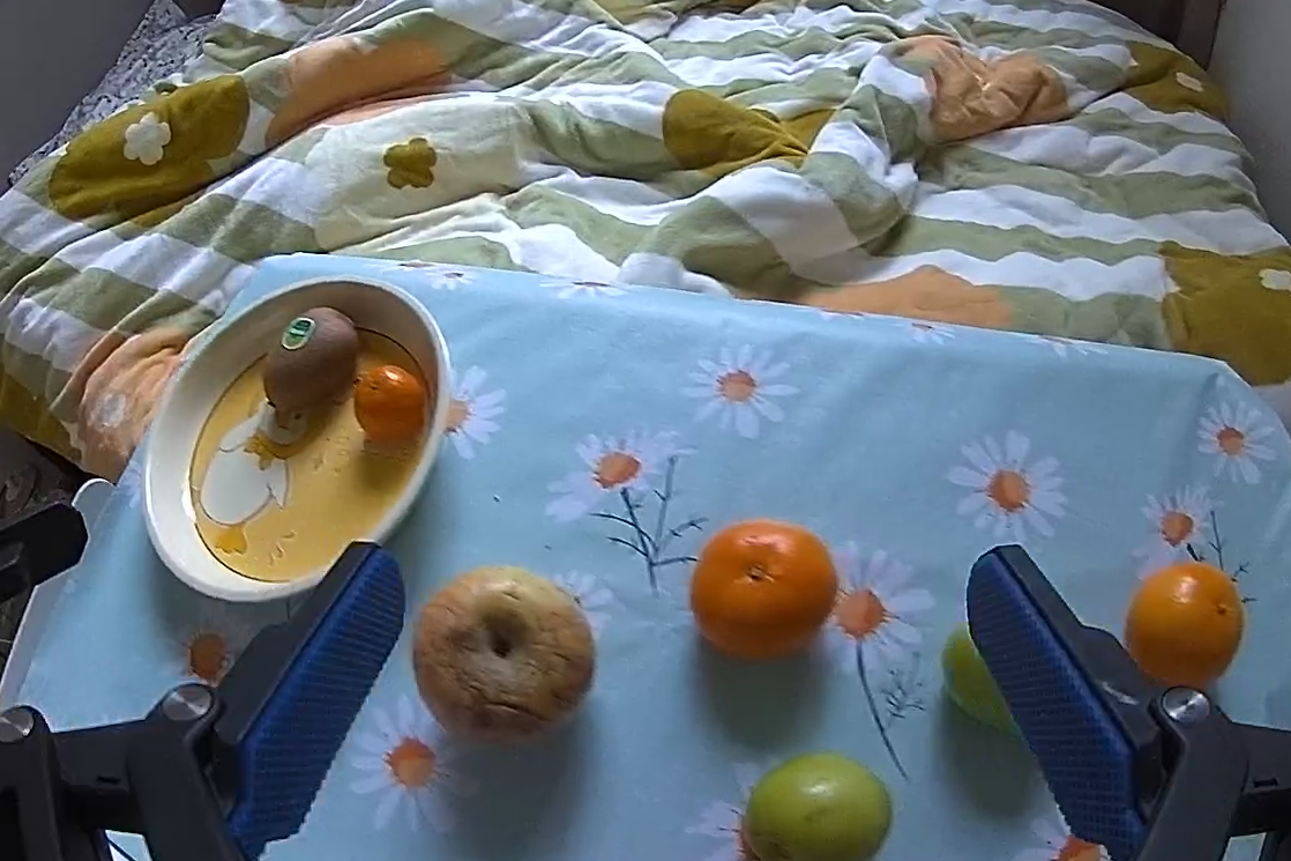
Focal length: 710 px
width across the tangerine at x=765, y=581	2.2in.
the tangerine at x=765, y=581 distance from the green apple at x=815, y=817	3.6in.
larger camera distance the tangerine at x=765, y=581 or the green apple at x=815, y=817	The tangerine.
